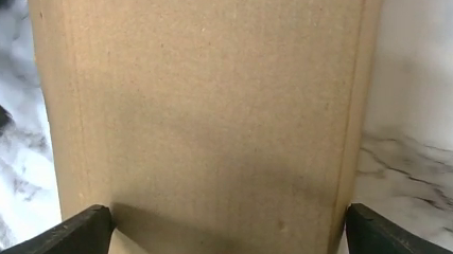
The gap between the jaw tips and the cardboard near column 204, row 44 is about 62 millimeters.
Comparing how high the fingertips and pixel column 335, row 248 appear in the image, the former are higher.
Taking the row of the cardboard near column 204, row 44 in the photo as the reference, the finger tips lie below it.
